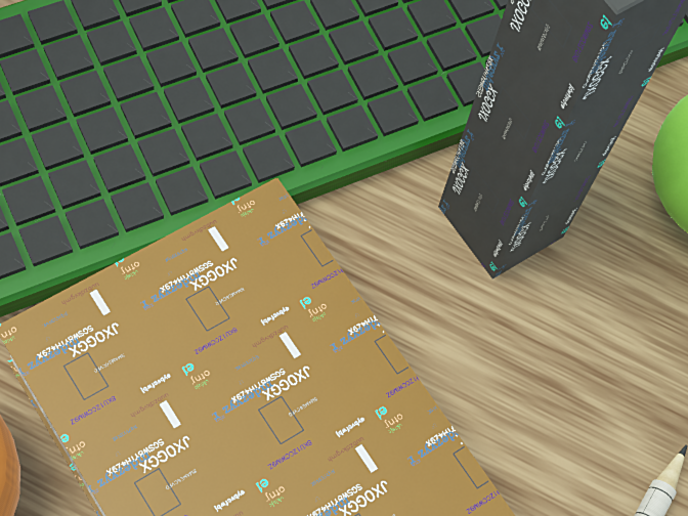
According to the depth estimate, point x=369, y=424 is 18.9in from the camera.
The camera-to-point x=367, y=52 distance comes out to 22.5in.
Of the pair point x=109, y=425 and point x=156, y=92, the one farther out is point x=156, y=92.
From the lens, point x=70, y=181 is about 21.0in away.
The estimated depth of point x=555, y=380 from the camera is 21.0in.
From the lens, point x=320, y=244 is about 20.1in away.
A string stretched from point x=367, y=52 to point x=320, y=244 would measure 4.1in.
